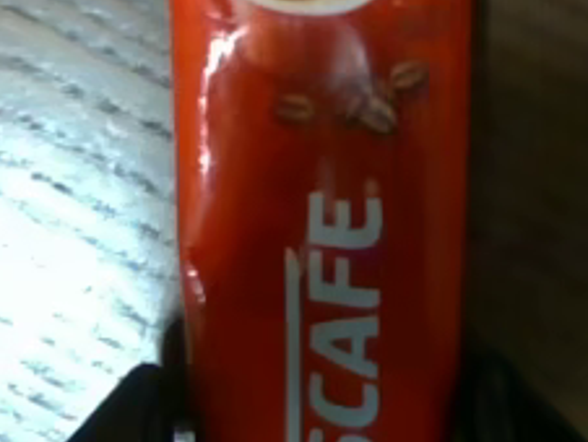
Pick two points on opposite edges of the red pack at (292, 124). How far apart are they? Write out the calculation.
True size: about 2.8 cm
Endpoints: (178, 124), (467, 124)
Size in pixels = 467 - 178 = 289 px
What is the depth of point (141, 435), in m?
0.077
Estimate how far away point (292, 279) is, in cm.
8.3
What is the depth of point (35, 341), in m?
0.099
